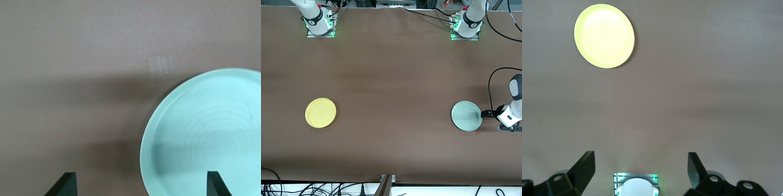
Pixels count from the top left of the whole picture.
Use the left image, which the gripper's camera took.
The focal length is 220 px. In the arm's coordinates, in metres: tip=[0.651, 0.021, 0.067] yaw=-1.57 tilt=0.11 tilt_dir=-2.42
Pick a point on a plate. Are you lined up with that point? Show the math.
Plate: at (226, 145)
Spot straight below the gripper: (140, 138)
Offset right in the image ≈ 0.096 m
Offset up in the image ≈ -0.014 m
Image right, in the arm's axes = (cos(yaw), sin(yaw)) = (cos(-1.57), sin(-1.57)) = (0.001, -1.000)
Image up, in the arm's axes = (-sin(yaw), cos(yaw)) = (1.000, 0.001)
Move = offset right × image right + offset up × image up = 0.096 × (0.001, -1.000) + (-0.014) × (1.000, 0.001) = (-0.014, -0.096) m
Target = tip + move = (0.651, 0.021) + (-0.014, -0.096) = (0.637, -0.075) m
Length of the move = √((-0.014)² + (-0.096)²) = 0.097 m
Lined up (within 0.02 m)? 0.097 ≥ 0.02, so no
